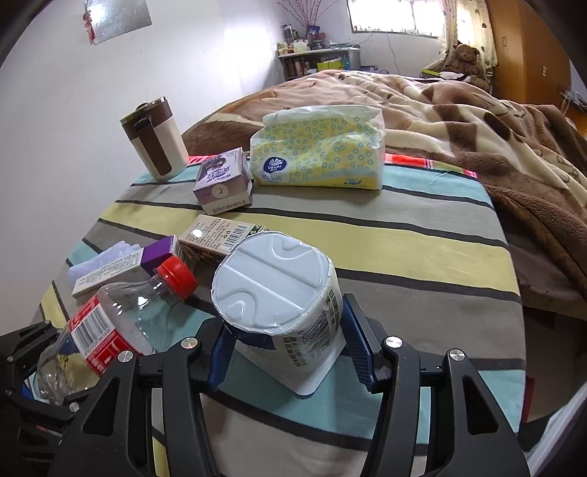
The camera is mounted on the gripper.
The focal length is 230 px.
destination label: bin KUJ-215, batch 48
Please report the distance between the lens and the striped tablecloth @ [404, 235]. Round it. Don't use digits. sixteen centimetres
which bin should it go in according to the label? bin KUJ-215
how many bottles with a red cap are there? just one
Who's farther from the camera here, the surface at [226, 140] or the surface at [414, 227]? the surface at [226, 140]
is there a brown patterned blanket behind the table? yes, there is
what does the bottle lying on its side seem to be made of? it looks like clear plastic.
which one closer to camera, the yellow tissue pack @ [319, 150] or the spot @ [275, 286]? the spot @ [275, 286]
